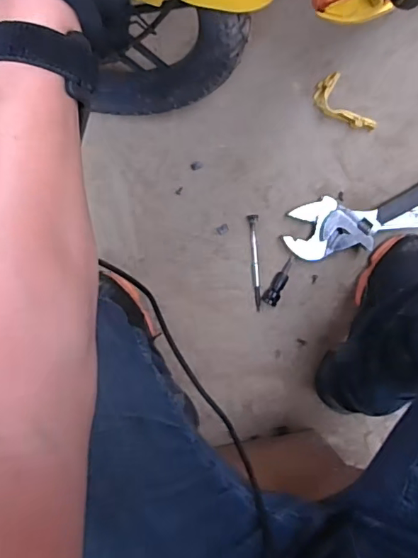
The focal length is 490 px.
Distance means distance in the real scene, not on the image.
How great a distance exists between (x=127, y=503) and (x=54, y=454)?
10.7 cm

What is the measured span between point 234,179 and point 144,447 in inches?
19.17

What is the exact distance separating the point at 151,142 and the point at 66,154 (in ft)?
1.612

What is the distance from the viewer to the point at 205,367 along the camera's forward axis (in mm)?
724

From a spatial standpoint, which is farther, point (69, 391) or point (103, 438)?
point (103, 438)

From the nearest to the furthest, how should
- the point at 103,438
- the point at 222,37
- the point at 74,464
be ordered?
the point at 74,464 < the point at 103,438 < the point at 222,37

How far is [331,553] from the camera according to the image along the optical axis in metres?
0.418

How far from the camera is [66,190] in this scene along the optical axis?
244mm

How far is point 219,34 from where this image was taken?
1.637 feet

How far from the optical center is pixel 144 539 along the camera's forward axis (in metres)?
0.320

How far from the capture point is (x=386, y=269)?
0.692 metres

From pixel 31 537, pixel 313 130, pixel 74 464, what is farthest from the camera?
pixel 313 130

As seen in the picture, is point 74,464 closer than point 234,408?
Yes

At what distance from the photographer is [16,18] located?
9.02 inches

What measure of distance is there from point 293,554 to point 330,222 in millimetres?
426

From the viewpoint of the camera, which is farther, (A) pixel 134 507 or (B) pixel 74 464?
(A) pixel 134 507

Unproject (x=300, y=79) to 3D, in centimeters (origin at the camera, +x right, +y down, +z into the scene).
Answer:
(14.2, -31.1, 70.9)

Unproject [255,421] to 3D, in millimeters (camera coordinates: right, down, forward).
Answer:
(71, 196, 755)

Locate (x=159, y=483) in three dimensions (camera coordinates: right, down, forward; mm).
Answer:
(-29, 121, 331)

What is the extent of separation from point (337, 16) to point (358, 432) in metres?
0.590

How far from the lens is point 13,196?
226 millimetres

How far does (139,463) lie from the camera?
317 millimetres

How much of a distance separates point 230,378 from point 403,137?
1.503 ft
